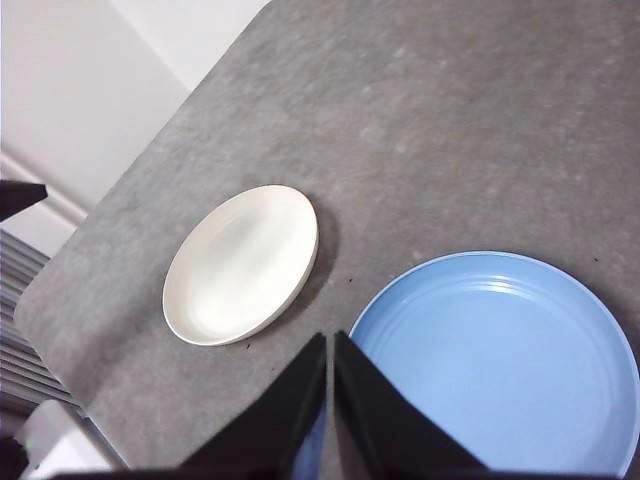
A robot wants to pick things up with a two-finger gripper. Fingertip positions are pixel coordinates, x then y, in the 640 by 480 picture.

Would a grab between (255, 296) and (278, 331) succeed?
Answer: Yes

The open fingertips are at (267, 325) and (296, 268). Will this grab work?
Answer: No

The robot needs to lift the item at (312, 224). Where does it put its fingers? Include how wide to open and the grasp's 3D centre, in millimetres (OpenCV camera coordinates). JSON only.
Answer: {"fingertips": [[262, 276], [295, 318]], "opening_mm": 75, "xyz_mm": [-51, 59, 456]}

